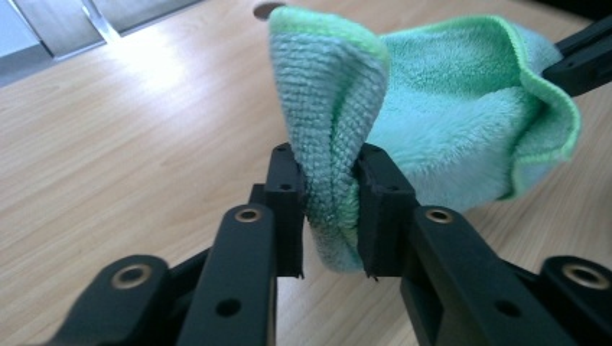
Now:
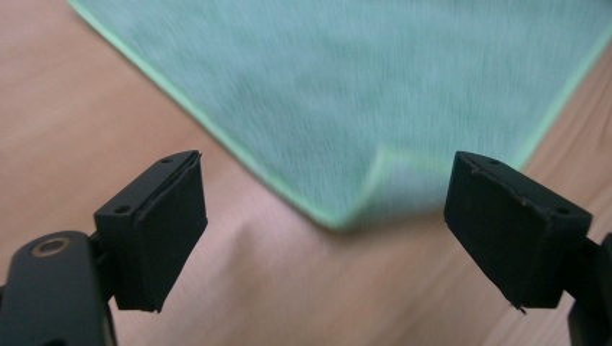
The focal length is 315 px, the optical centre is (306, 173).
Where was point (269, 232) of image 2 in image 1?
out of view
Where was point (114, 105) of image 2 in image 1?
hidden
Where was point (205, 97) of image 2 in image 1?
hidden
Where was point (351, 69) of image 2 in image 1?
hidden
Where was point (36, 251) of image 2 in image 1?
on the gripper
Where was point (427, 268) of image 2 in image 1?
out of view
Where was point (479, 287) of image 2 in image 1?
out of view
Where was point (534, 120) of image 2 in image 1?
hidden
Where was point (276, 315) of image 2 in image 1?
out of view
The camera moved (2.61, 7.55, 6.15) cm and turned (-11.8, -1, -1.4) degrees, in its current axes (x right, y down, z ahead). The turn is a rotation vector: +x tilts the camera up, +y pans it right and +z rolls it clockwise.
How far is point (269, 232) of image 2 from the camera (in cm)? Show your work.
In image 1: out of view, so can't triangulate
Depth ≈ 13.0 cm
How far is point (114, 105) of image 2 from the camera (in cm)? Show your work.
In image 1: hidden, so can't triangulate
Depth ≈ 15.5 cm
